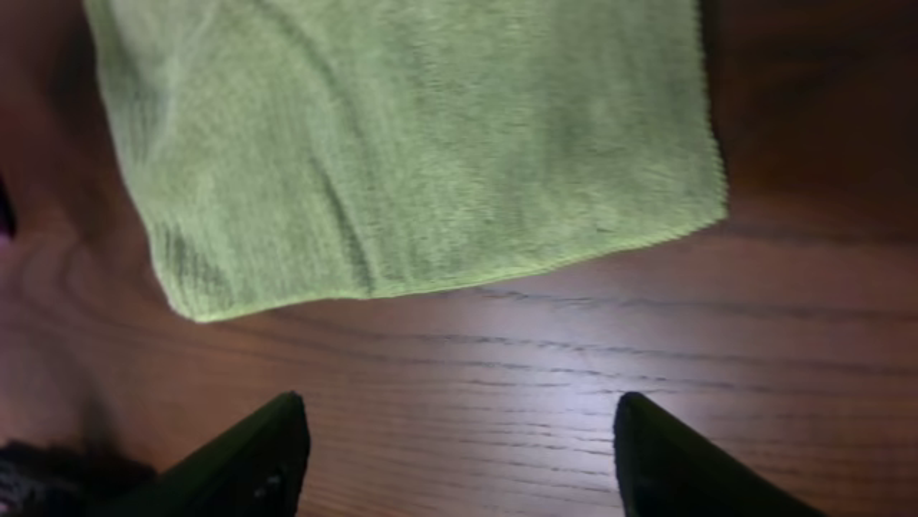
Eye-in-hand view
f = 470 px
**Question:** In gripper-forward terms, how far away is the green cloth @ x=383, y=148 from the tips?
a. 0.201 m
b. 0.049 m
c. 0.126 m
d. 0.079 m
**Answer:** c

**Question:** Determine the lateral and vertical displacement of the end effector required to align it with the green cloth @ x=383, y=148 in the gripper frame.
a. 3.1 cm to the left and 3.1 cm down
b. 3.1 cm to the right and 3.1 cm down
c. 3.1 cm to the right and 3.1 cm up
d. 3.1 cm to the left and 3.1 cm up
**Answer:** d

